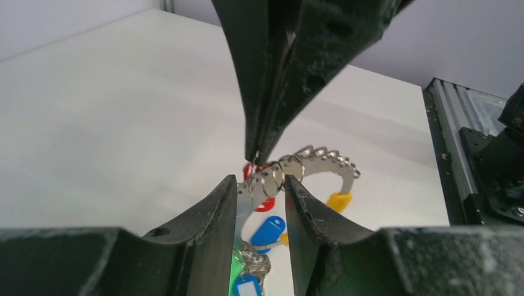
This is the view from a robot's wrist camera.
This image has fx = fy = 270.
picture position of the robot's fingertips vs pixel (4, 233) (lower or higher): higher
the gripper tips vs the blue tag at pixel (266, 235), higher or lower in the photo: higher
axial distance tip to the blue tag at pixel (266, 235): 1 in
